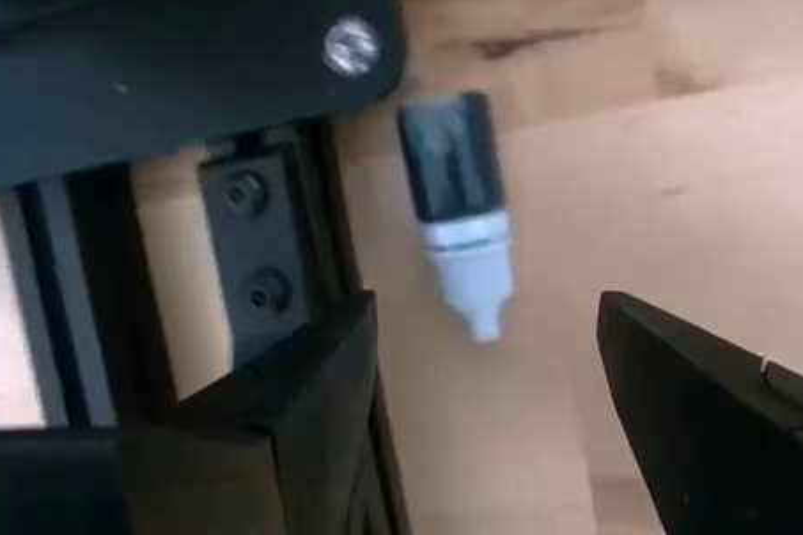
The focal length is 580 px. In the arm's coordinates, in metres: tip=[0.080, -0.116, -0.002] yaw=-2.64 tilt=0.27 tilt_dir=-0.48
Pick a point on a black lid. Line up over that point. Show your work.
Black lid: pixel (447, 137)
Spot straight below the gripper: (495, 307)
Offset right in the picture ≈ -0.009 m
Offset up in the picture ≈ 0.035 m
Picture right, in the arm's axes = (cos(yaw), sin(yaw)) = (cos(-2.64), sin(-2.64)) = (-0.877, -0.481)
Picture up, in the arm's axes = (-sin(yaw), cos(yaw)) = (0.481, -0.877)
Move = offset right · picture right + offset up · picture up = -0.009 · (-0.877, -0.481) + 0.035 · (0.481, -0.877) = (0.025, -0.026) m
Target = tip + move = (0.080, -0.116) + (0.025, -0.026) = (0.105, -0.142) m
Distance to move = √(0.025² + (-0.026)²) = 0.036 m
Lined up before moving (within 0.02 m)? 0.036 ≥ 0.02, so no
